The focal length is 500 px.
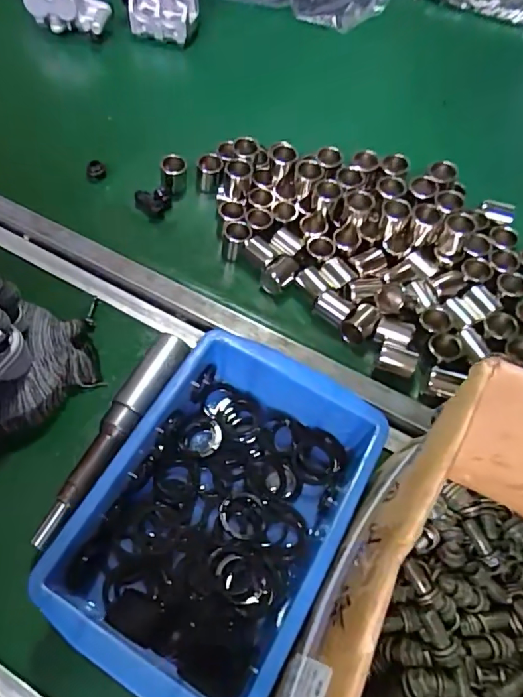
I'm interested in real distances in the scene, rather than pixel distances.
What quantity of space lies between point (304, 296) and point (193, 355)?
0.134 meters

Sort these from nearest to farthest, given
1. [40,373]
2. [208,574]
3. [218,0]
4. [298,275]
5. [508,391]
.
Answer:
[508,391] → [208,574] → [40,373] → [298,275] → [218,0]

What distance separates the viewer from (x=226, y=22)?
648 mm

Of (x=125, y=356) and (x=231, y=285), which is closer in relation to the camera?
(x=125, y=356)

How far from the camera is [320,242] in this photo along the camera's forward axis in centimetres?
44.6

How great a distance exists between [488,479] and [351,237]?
241mm

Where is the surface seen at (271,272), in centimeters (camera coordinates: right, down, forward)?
(0.5, -6.4, 42.6)

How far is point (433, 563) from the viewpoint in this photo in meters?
0.317

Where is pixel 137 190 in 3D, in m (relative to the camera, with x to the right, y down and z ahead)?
(-0.122, -0.151, 0.469)

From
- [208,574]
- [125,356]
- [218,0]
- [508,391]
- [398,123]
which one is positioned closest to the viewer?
[508,391]

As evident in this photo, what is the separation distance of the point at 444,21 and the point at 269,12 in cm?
22.4

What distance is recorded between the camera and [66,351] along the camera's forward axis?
14.17 inches

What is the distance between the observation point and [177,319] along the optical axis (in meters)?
0.420

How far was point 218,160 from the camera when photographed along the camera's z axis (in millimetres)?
474

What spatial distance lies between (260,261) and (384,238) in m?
0.110

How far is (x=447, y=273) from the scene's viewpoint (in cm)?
44.3

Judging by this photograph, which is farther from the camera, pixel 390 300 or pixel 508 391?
pixel 390 300

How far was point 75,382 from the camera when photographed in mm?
367

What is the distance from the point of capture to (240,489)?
340mm

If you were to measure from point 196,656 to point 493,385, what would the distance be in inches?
8.48

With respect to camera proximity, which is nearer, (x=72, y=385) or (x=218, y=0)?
(x=72, y=385)

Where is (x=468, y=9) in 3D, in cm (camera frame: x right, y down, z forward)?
(25.3, -42.6, 66.9)

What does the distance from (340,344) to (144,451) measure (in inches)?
7.26
